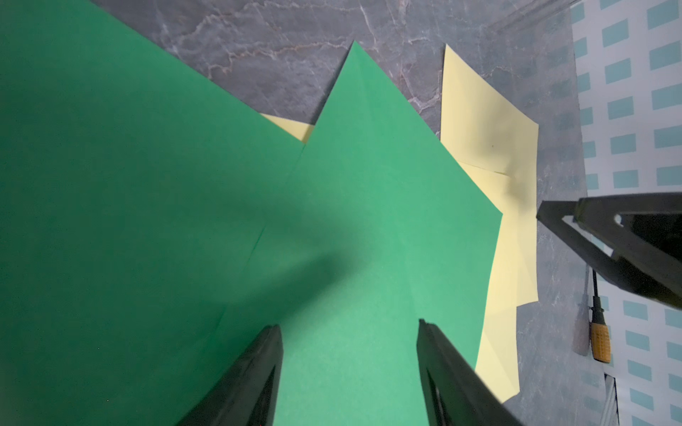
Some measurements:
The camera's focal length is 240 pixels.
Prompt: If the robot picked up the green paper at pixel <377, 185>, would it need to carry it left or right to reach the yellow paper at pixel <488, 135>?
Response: right

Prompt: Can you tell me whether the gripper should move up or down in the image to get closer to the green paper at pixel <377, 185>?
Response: up

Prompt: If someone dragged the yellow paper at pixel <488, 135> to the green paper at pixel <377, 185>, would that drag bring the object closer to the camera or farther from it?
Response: closer

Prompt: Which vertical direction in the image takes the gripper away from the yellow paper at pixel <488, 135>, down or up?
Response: down

